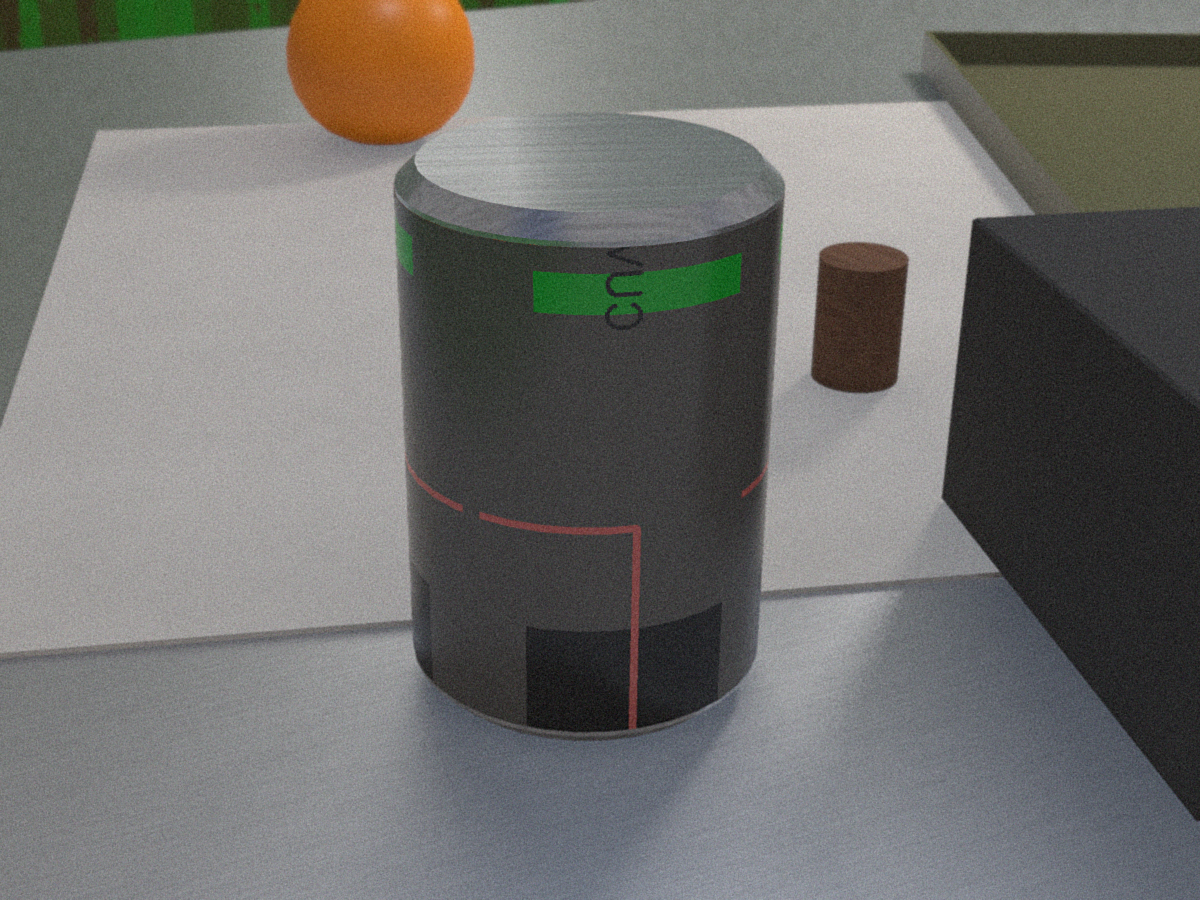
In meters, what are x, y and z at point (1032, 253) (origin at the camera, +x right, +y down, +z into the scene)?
(0.096, -0.044, 0.382)

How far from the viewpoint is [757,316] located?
317 millimetres

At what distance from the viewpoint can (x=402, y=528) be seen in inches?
16.59

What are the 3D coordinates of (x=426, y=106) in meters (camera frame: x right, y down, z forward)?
(-0.070, -0.139, 0.695)

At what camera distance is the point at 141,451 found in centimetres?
45.8

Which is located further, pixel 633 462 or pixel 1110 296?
pixel 1110 296

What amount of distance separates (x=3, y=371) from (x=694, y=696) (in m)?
0.268

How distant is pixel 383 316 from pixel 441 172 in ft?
0.779

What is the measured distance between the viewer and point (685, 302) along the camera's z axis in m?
0.302

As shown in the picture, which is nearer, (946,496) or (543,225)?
(543,225)

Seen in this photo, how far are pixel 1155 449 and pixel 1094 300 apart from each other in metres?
0.043

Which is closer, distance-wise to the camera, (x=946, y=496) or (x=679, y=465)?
(x=679, y=465)

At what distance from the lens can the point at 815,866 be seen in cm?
31.1

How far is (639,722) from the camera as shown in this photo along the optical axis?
33.8cm

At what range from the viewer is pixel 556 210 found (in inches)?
11.62

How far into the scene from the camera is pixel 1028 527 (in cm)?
38.6

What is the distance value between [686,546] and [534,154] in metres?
0.080
